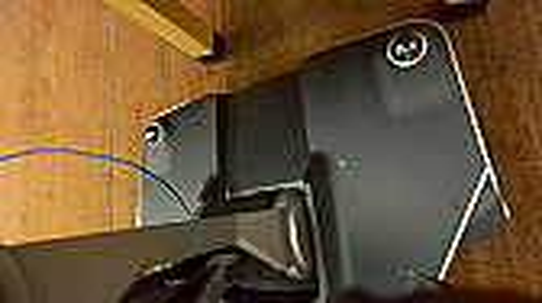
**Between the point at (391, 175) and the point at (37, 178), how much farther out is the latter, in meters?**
1.005 m

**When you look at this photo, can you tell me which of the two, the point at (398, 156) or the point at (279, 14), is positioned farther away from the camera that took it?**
The point at (279, 14)

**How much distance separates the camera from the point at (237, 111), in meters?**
0.626 m

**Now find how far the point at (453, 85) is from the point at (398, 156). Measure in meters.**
0.120 m

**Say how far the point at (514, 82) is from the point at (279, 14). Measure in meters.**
0.609 m

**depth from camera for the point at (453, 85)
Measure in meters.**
0.395 m

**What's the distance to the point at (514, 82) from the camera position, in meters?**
0.585 m

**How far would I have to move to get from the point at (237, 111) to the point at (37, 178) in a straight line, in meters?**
1.335 m

